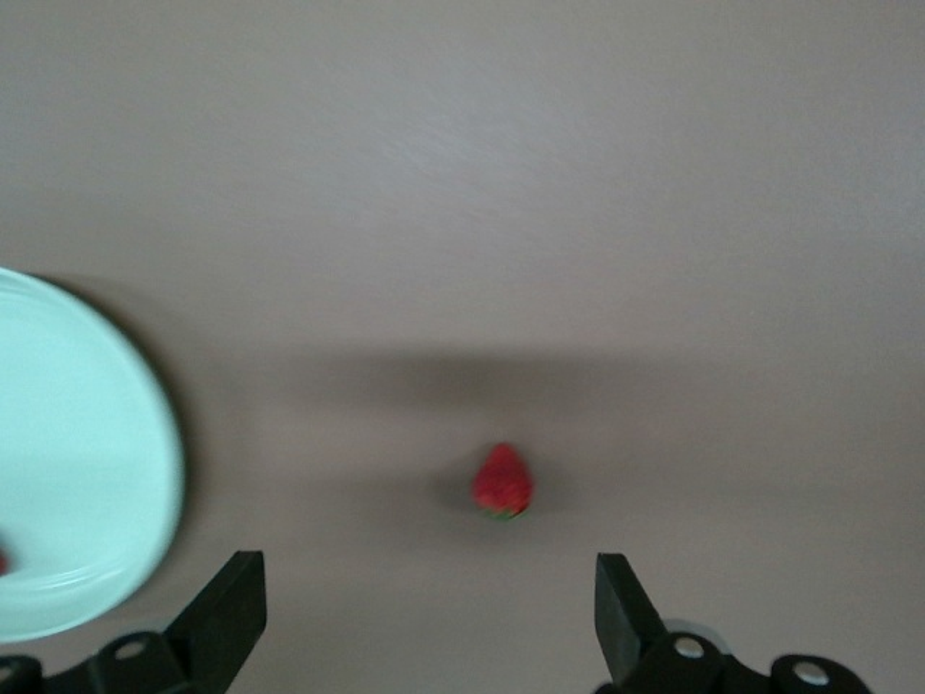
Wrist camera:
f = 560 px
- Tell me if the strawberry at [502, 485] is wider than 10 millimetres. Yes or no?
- yes
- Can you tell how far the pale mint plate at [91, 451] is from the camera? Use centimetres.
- Estimated at 29.6 centimetres.
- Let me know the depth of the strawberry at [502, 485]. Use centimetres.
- 28.2 centimetres or so.
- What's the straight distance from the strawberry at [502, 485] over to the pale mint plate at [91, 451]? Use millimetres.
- Straight line: 218 millimetres.
